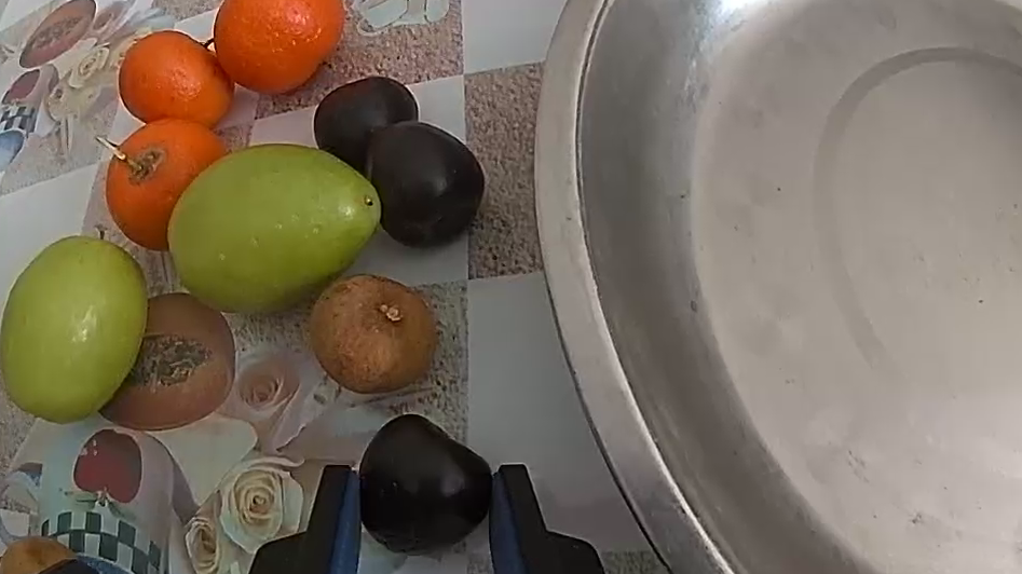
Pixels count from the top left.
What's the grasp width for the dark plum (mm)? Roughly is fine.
26
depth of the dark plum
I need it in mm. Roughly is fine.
119
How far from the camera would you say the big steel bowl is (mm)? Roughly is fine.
114
